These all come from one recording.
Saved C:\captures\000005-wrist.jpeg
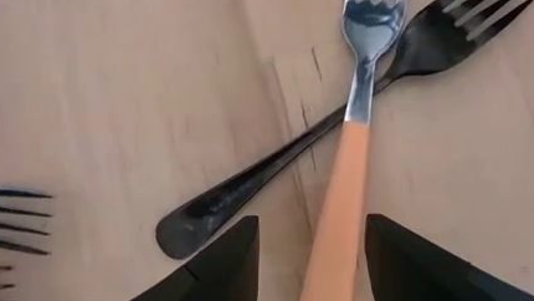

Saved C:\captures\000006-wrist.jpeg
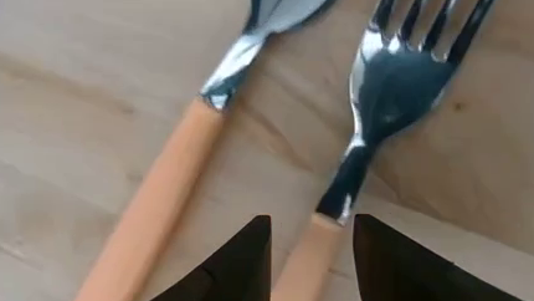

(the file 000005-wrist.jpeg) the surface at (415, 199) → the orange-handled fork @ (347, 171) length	29 mm
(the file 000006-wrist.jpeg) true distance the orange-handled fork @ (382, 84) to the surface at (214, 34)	48 mm
